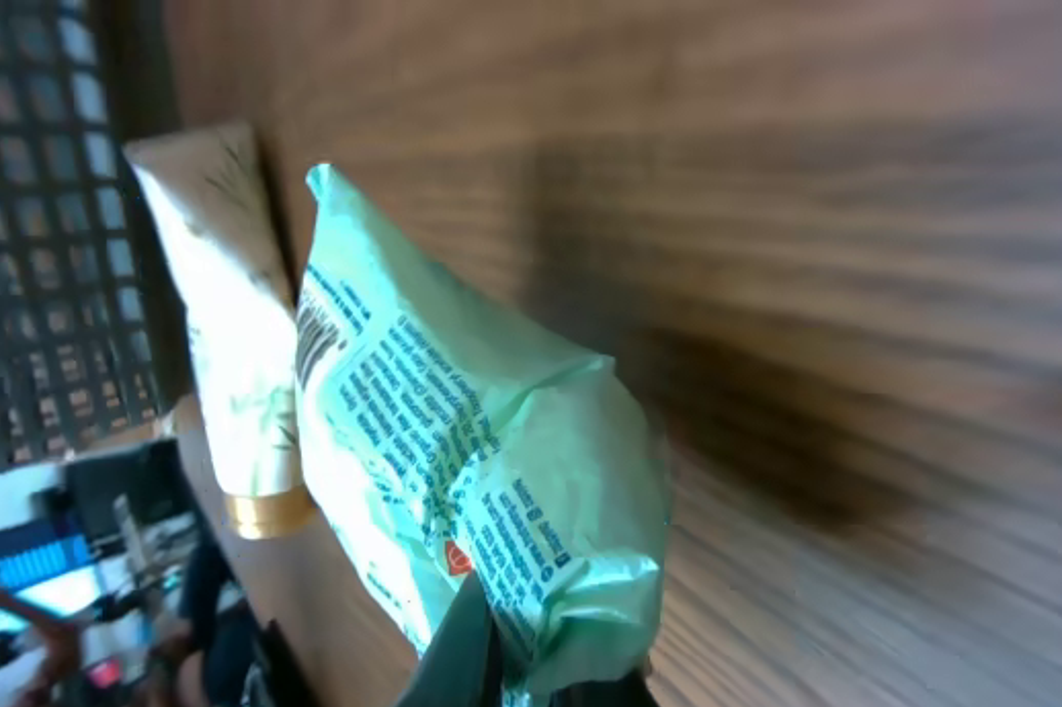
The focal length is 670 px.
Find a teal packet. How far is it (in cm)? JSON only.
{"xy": [480, 460], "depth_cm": 8.8}
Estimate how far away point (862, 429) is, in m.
0.108
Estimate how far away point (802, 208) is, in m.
0.108
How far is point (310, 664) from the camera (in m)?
0.487
